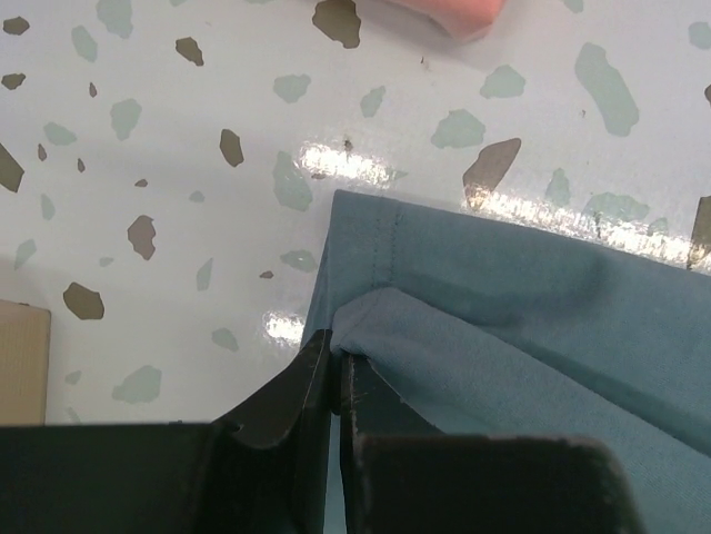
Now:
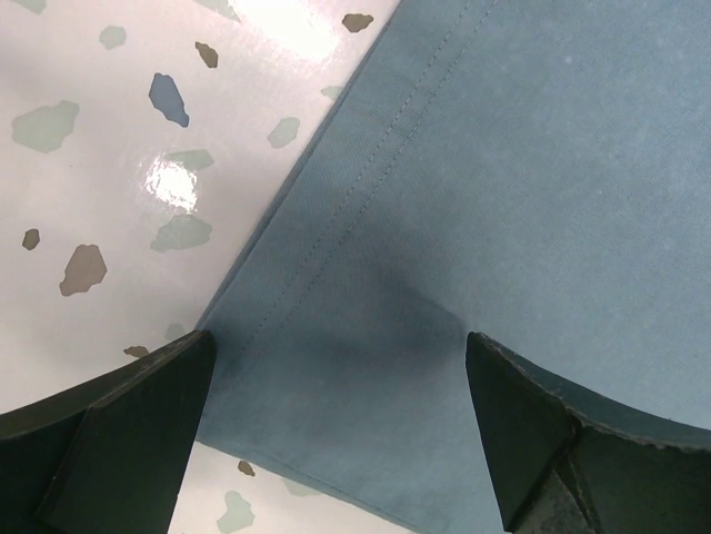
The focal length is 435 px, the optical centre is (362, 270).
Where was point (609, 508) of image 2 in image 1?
on the gripper
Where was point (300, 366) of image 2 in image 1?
out of view
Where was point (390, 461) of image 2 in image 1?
out of view
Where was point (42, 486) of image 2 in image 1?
on the gripper
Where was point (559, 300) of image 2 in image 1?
out of view
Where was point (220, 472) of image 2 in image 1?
out of view
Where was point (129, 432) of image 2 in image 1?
on the gripper
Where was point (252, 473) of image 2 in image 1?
out of view
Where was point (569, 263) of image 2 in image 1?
out of view
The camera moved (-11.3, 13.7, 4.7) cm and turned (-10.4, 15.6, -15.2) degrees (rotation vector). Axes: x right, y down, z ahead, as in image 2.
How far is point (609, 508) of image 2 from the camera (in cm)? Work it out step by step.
Same point in image 1: it moves with the camera, so can't triangulate
Estimated depth ≈ 6.5 cm
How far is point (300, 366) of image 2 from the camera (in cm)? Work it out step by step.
Same point in image 1: out of view, so can't triangulate
Estimated depth ≈ 15.7 cm
